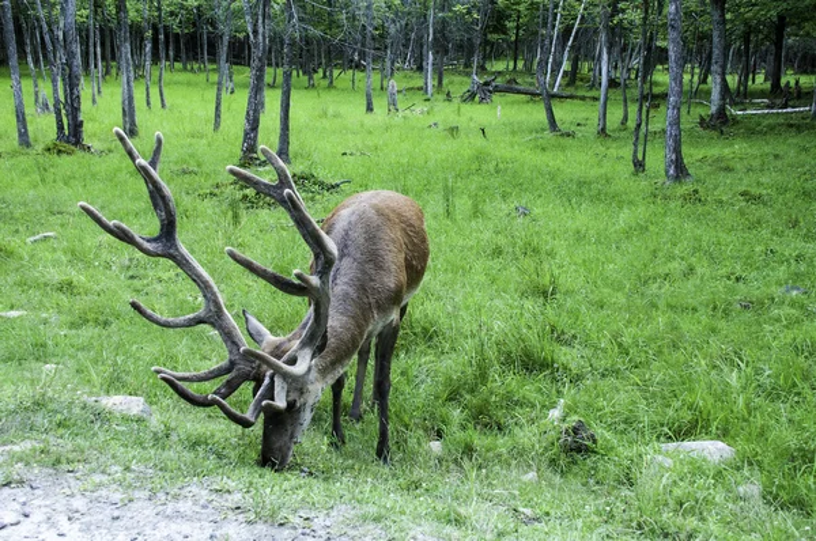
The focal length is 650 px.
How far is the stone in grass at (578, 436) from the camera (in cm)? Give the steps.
Edges: (559, 440), (597, 440)
Actual span ≈ 27.6 cm
Span in the image = 597 - 559 = 38 px
Distance from the camera = focal length × actual span / span in the image = 650 × 27.6 / 38 = 472.1 cm
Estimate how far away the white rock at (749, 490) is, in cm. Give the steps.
Edges: (737, 491), (761, 491)
Actual span ≈ 14.4 cm
Span in the image = 761 - 737 = 24 px
Distance from the camera = focal length × actual span / span in the image = 650 × 14.4 / 24 = 390.0 cm
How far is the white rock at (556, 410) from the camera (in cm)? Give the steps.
Edges: (564, 399), (550, 421)
Actual span ≈ 20.4 cm
Span in the image = √((564 - 550)² + (421 - 399)²) = 26 px
Distance from the camera = focal length × actual span / span in the image = 650 × 20.4 / 26 = 510.0 cm
